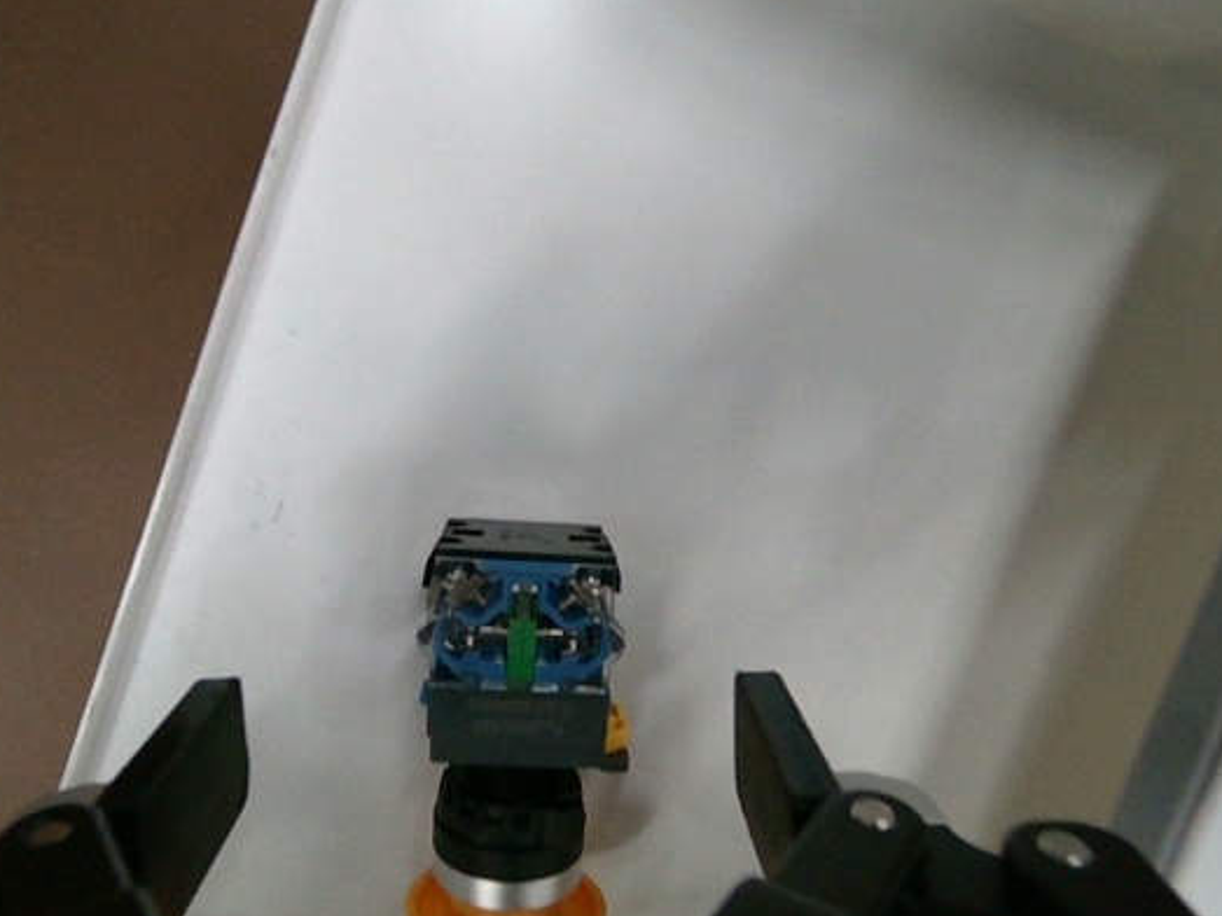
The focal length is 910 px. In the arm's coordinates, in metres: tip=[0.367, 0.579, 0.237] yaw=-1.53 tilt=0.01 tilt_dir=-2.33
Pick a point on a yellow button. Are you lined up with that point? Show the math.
Yellow button: at (519, 674)
Going straight down, the gripper lands at: (501, 584)
Gap right in the image ≈ 0.004 m
Gap up in the image ≈ -0.019 m
Image right, in the arm's axes = (cos(yaw), sin(yaw)) = (cos(-1.53), sin(-1.53)) = (0.041, -0.999)
Image up, in the arm's axes = (-sin(yaw), cos(yaw)) = (0.999, 0.041)
Move = gap right * image right + gap up * image up = 0.004 * (0.041, -0.999) + (-0.019) * (0.999, 0.041) = (-0.019, -0.005) m
Goal = tip + move = (0.367, 0.579) + (-0.019, -0.005) = (0.348, 0.574) m
Distance to move = sqrt((-0.019)^2 + (-0.005)^2) = 0.01965 m
Lined up (within 0.02 m)? 0.01965 < 0.02, so yes
